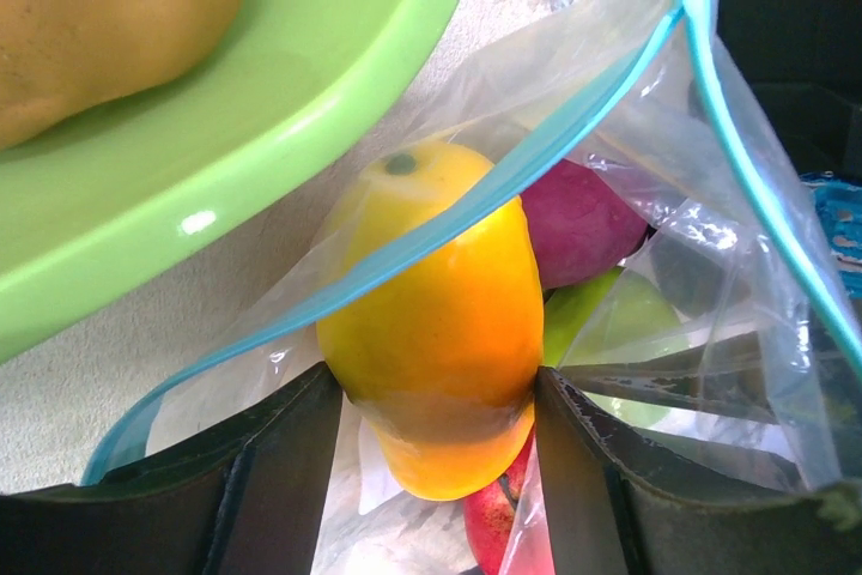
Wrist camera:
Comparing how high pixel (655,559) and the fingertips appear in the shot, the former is lower.
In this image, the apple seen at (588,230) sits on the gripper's right.
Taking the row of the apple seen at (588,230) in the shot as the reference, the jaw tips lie below it.
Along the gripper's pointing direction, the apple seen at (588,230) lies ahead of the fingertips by 1.9 inches.
